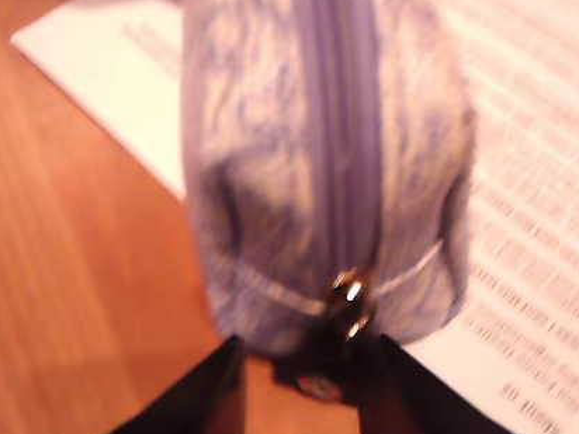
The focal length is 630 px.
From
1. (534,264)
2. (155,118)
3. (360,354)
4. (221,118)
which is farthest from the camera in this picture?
(155,118)

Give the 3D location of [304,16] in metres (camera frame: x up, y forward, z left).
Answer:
(0.029, 0.092, -0.002)

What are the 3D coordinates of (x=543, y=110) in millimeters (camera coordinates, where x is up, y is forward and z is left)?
(32, 189, -75)

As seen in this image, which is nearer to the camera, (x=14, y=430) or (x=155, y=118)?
(x=14, y=430)

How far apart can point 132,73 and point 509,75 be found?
0.380 feet

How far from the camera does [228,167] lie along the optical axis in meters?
0.093

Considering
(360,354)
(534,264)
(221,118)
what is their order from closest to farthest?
1. (221,118)
2. (360,354)
3. (534,264)

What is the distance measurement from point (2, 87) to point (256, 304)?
4.94 inches

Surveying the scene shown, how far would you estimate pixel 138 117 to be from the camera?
18.7 centimetres

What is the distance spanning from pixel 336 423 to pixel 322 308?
44 millimetres

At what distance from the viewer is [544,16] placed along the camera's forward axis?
0.693 ft

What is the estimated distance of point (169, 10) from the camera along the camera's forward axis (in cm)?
21.1

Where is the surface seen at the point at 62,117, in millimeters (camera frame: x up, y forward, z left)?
(29, 188, 66)

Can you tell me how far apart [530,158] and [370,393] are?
0.294 ft

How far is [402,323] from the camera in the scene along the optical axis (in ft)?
0.424

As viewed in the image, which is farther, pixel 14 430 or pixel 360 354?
pixel 14 430

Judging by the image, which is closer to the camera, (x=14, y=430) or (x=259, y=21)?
(x=259, y=21)

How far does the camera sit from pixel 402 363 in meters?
0.115

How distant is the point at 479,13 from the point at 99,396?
16.6 cm

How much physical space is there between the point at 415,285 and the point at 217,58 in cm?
5.6

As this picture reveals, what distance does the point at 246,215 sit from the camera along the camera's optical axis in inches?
3.90

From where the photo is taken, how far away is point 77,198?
0.566ft

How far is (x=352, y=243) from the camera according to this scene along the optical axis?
0.325ft
